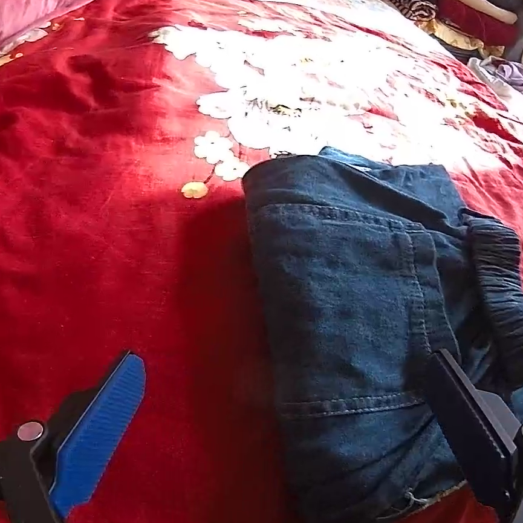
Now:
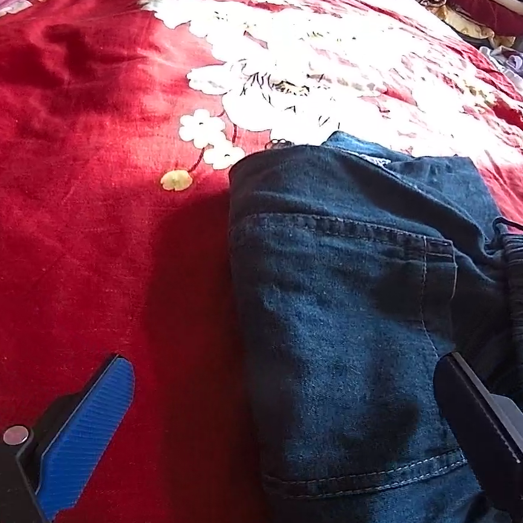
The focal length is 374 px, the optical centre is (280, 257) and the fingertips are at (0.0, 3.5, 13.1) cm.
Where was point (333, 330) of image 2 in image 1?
[340, 283]
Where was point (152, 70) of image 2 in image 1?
[167, 97]
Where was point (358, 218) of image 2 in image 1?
[349, 208]
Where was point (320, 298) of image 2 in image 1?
[328, 259]
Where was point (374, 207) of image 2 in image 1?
[361, 202]
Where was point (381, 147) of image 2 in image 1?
[363, 158]
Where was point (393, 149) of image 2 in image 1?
[375, 159]
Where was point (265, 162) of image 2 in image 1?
[273, 167]
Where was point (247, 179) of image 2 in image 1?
[259, 181]
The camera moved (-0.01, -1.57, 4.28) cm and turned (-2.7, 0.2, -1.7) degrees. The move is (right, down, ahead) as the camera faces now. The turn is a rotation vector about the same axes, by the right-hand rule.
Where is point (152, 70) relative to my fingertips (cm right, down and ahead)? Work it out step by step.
Same point in image 1: (167, 97)
Lens distortion: too large to triangulate
Estimated depth ≈ 22.4 cm
Right of the camera ≈ -8.9 cm
Down from the camera ≈ -12.9 cm
Offset = (right, down, depth) - fingertips = (-8.9, -12.9, 22.4) - (0.0, 3.5, 13.1) = (-8.9, -16.4, 9.3) cm
Between the fingers? no
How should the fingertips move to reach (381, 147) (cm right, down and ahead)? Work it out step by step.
Same point in image 1: (363, 158)
Lens distortion: too large to triangulate
Estimated depth ≈ 22.9 cm
Right of the camera ≈ 6.5 cm
Down from the camera ≈ -7.1 cm
Offset = (right, down, depth) - fingertips = (6.5, -7.1, 22.9) - (0.0, 3.5, 13.1) = (6.5, -10.6, 9.8) cm
Between the fingers? no
